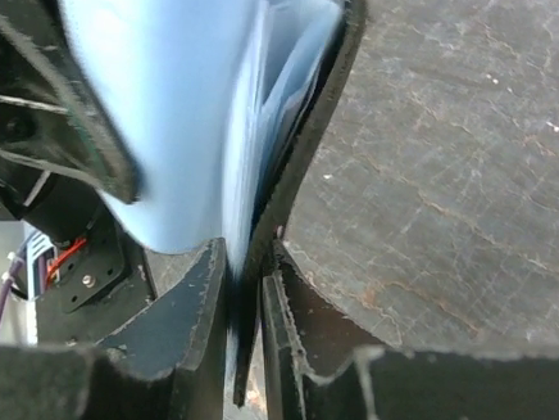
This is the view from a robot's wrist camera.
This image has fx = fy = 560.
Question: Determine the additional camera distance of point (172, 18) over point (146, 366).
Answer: 5.9 cm

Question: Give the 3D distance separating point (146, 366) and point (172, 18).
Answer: 8.8 cm

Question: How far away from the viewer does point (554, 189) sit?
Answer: 31.8 cm

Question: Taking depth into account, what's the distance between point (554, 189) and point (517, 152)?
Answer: 3.6 cm

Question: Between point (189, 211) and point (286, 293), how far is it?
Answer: 7.3 cm

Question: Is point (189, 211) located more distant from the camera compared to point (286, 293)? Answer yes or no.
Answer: yes

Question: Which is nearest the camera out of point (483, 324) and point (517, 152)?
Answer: point (483, 324)

